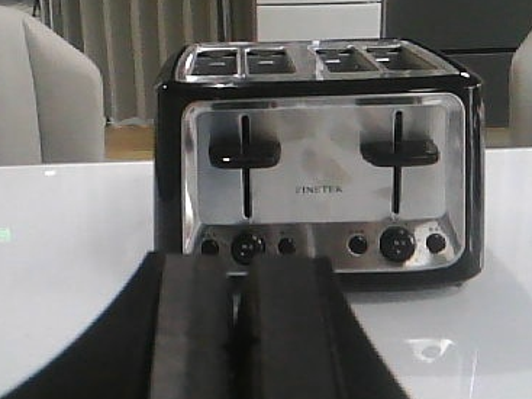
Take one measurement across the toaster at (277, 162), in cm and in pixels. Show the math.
True size ≈ 24.7 cm
Edges: (155, 162), (481, 162)
Apparent size = 481 - 155 = 326 px
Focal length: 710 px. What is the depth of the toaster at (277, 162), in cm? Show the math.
Distance from the camera = focal length × true size / apparent size = 710 × 24.7 / 326 = 53.8 cm
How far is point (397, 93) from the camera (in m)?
0.522
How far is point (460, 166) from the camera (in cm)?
53.5
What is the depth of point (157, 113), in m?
0.540
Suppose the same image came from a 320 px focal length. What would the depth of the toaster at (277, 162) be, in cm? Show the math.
Distance from the camera = focal length × true size / apparent size = 320 × 24.7 / 326 = 24.2 cm
